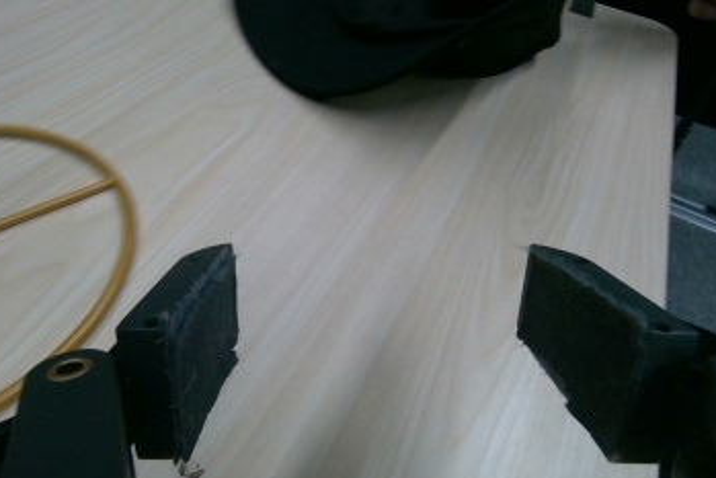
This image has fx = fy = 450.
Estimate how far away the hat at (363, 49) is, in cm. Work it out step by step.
Actual span ≈ 19.8 cm
Opposite edges: (253, 49), (540, 49)
Span in the image = 540 - 253 = 287 px
Depth = focal length * actual span / span in the image = 450 * 19.8 / 287 = 31.0 cm
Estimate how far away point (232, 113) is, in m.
0.253
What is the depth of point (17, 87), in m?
0.246
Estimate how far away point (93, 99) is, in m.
0.247
